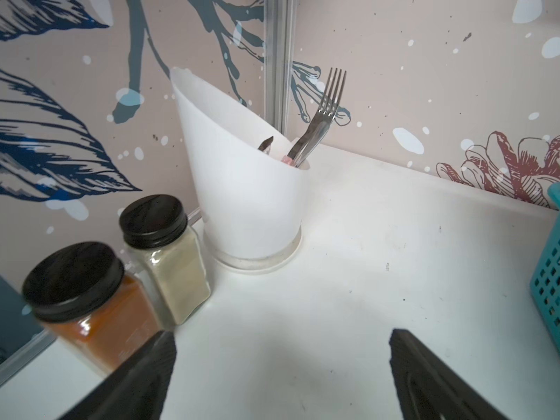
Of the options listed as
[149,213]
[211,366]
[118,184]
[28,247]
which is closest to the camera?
[149,213]

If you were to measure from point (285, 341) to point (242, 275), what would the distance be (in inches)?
3.15

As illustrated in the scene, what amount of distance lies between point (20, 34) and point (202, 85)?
0.133m

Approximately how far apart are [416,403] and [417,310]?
185 mm

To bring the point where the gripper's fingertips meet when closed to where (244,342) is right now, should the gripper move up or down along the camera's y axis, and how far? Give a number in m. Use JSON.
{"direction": "down", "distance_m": 0.061}

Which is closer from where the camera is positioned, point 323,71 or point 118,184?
point 118,184

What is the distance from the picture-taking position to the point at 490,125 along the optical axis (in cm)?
35.9

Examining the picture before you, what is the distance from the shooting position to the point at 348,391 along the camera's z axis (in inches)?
7.31

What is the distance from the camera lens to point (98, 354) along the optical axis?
14.6cm

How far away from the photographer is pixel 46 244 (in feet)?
0.787

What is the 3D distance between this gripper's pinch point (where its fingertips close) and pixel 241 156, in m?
0.113

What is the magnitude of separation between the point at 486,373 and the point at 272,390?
0.180m

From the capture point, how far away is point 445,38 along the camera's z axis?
332mm

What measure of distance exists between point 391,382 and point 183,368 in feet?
0.554

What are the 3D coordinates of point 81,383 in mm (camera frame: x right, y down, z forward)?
(-155, 127, 189)

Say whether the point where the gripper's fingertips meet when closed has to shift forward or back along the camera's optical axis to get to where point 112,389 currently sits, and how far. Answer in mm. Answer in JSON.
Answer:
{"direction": "back", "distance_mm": 30}

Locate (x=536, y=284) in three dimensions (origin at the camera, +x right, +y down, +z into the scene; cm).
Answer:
(27.1, 7.3, 24.5)

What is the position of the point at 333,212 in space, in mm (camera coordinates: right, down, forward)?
(79, 4, 347)

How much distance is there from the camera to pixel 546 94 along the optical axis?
314 millimetres

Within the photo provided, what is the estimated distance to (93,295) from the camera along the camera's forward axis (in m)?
0.132

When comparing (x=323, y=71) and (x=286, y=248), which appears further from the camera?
(x=323, y=71)

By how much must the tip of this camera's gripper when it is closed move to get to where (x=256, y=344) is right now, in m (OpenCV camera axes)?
(-0.022, 0.062, 0.114)

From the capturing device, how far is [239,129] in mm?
254

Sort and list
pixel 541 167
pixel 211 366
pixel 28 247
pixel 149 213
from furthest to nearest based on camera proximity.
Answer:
pixel 541 167
pixel 28 247
pixel 211 366
pixel 149 213

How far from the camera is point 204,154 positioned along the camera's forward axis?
17.4cm

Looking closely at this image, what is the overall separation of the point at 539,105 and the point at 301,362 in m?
0.452

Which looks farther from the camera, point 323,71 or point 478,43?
point 323,71
